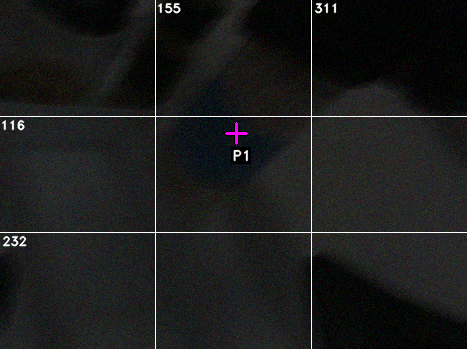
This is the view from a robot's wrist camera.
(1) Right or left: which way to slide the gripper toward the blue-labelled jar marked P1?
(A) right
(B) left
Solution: A
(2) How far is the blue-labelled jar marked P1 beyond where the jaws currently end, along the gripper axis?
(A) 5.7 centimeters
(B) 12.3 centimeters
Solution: B
